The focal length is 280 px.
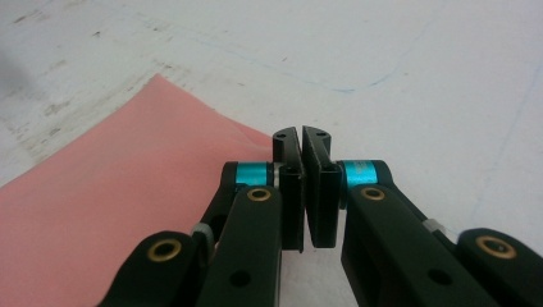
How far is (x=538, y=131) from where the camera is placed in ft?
0.465

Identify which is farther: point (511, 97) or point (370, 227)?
point (511, 97)

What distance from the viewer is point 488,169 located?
0.443 ft

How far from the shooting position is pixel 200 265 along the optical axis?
0.193ft

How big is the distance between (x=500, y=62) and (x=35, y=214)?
11.72 inches

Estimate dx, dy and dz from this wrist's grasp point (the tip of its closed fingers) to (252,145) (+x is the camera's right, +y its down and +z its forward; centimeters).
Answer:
(-2.0, -1.1, 5.6)

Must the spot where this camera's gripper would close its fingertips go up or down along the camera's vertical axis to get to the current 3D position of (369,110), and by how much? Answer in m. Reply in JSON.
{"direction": "up", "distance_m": 0.033}

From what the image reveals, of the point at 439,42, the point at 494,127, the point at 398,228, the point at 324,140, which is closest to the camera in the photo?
the point at 398,228

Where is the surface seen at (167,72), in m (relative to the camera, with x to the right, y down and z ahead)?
(-0.086, -0.067, 0.231)

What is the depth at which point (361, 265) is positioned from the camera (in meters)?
0.067

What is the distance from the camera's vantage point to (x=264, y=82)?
0.664 feet

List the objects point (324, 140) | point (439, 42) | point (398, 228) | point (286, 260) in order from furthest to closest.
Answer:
1. point (439, 42)
2. point (286, 260)
3. point (324, 140)
4. point (398, 228)

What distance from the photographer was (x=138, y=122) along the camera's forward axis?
0.191 m

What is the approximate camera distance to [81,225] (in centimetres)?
15.2

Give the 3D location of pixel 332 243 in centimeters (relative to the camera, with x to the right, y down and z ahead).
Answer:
(1.9, 2.9, 8.8)

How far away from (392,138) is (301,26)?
0.135m

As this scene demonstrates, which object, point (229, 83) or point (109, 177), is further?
point (229, 83)

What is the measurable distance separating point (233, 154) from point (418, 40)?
0.513 ft

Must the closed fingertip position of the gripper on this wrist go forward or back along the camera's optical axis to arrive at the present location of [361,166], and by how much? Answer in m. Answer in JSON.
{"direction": "back", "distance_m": 0.025}

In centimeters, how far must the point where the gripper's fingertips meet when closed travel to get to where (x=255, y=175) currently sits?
2.8

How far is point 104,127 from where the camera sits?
0.649ft

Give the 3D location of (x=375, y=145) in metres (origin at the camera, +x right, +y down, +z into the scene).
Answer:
(0.059, -0.004, 0.155)

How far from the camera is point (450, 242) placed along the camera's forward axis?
0.062 metres

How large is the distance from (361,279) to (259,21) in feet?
0.792

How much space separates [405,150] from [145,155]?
0.150 meters

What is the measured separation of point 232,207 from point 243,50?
19.0 cm

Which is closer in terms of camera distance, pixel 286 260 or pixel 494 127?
pixel 286 260
